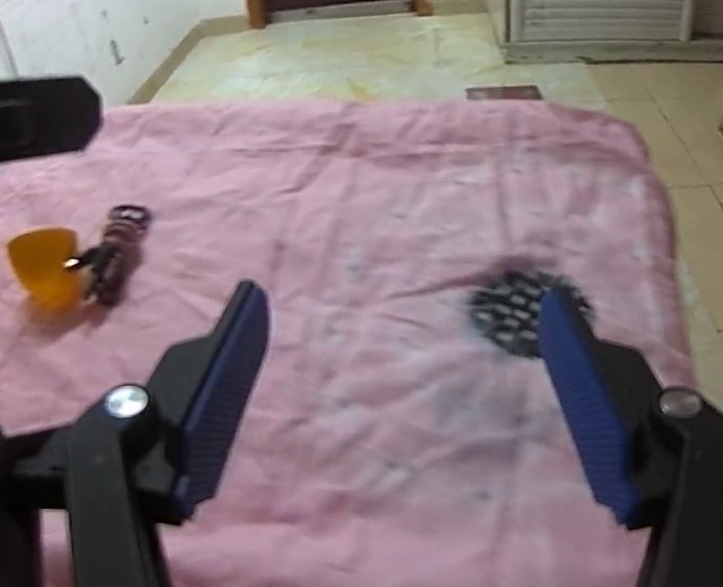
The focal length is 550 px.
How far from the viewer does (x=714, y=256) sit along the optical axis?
1.15m

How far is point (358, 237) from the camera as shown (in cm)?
26.6

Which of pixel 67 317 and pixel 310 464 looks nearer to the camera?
pixel 310 464

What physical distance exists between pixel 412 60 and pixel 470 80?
0.29 metres

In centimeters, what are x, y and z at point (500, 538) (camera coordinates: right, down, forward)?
(4.2, 8.2, 16.2)

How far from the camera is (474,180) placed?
0.923 feet

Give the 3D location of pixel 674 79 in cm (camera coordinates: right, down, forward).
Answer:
(118.1, -75.5, 170.2)

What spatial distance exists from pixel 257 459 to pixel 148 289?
11.3 cm

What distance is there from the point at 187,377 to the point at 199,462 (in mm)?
16

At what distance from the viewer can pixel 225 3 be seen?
2417mm

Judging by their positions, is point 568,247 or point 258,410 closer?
point 258,410

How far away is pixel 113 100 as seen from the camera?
1.83 metres

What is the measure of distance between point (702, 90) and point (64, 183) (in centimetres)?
205.8

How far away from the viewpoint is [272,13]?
8.117ft

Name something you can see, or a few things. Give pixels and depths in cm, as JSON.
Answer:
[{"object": "sheet", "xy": [393, 184], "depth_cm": 28.9}]

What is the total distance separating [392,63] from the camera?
6.669ft

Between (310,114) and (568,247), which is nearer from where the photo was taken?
(568,247)

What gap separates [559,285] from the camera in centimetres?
22.9
